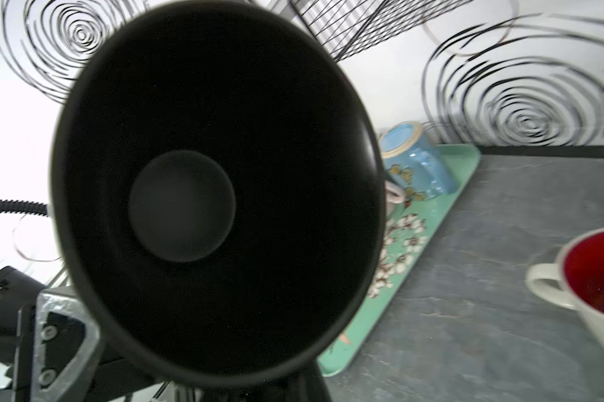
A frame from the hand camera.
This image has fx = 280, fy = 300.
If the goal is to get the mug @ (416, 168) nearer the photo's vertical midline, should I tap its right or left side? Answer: right
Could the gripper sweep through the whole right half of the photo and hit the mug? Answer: yes
